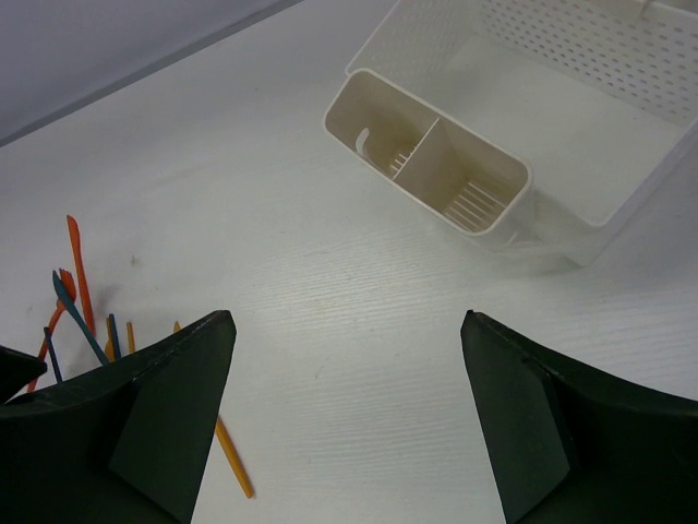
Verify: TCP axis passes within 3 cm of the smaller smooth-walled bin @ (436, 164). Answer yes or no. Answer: no
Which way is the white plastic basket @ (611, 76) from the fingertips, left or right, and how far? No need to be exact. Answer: right 19 cm
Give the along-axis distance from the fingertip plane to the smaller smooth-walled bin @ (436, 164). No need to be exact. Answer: ~13 cm
